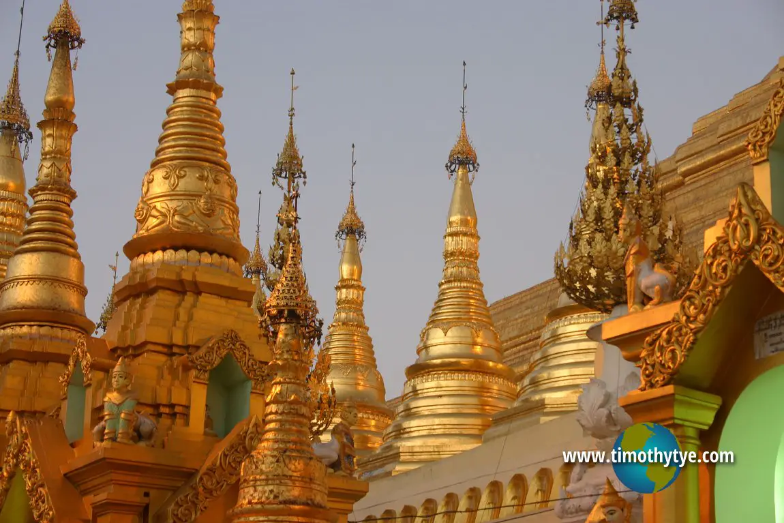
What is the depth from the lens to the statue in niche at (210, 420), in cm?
1612.5
